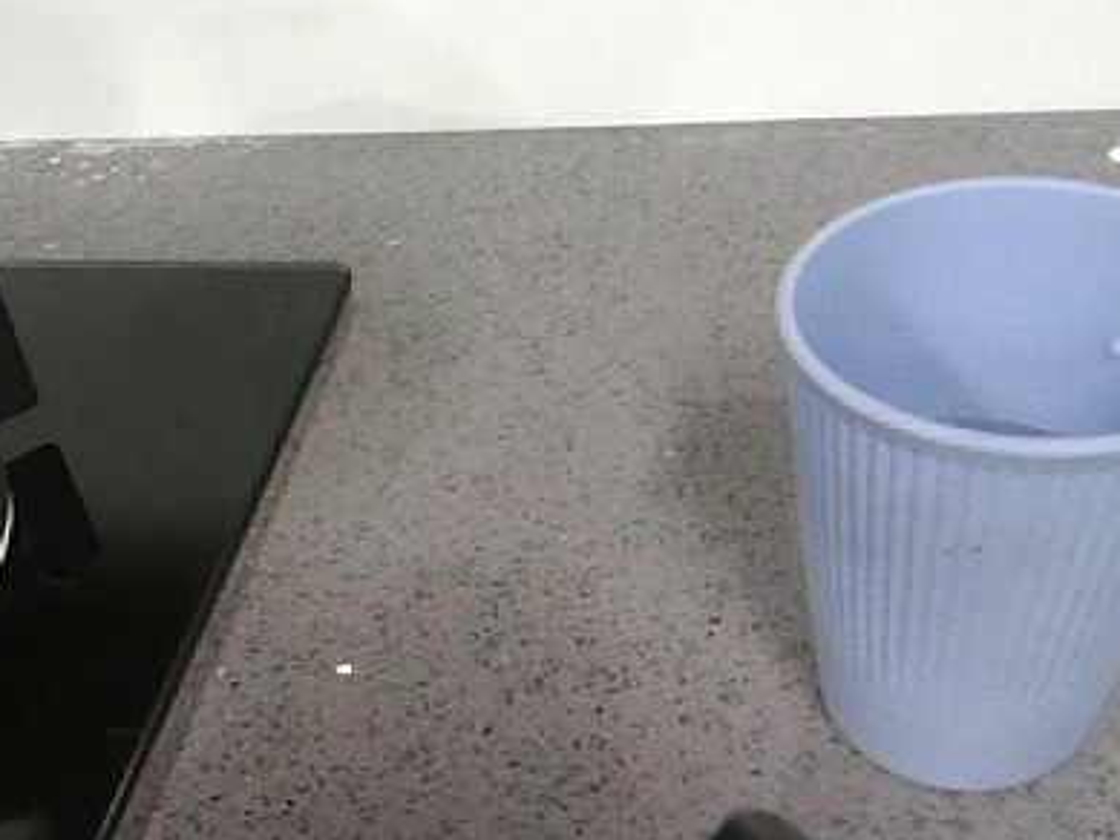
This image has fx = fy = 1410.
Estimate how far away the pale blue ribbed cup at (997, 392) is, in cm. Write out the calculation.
Actual size ≈ 11.6 cm
Edges: (829, 711), (1104, 189)
Apparent size = √((1104 − 829)² + (711 − 189)²) = 590 px
Distance from the camera = focal length × actual size / apparent size = 1410 × 11.6 / 590 = 27.7 cm
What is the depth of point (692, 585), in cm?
35.5
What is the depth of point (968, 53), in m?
0.493
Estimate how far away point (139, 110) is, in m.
0.569
